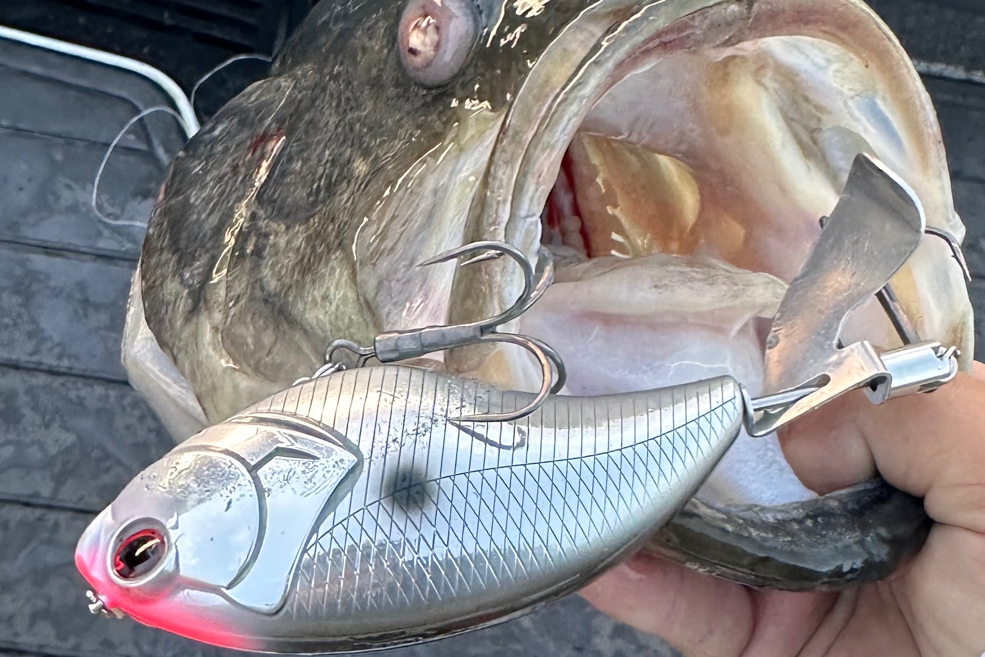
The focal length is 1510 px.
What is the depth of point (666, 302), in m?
0.281
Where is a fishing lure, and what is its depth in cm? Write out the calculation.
Location: (472, 467)
Edges: (94, 601), (936, 345)
Size in pixels = √((936 − 94)² + (601 − 345)²) = 880 px
Actual size ≈ 12.7 cm
Depth = focal length × actual size ÷ size in pixels = 1510 × 12.7 ÷ 880 = 21.8 cm
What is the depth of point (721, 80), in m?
0.289
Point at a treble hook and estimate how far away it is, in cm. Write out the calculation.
Location: (471, 330)
Edges: (315, 372), (550, 284)
Size in pixels = √((550 − 315)² + (372 − 284)²) = 251 px
Actual size ≈ 3.8 cm
Depth = focal length × actual size ÷ size in pixels = 1510 × 3.8 ÷ 251 = 22.9 cm
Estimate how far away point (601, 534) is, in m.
0.223
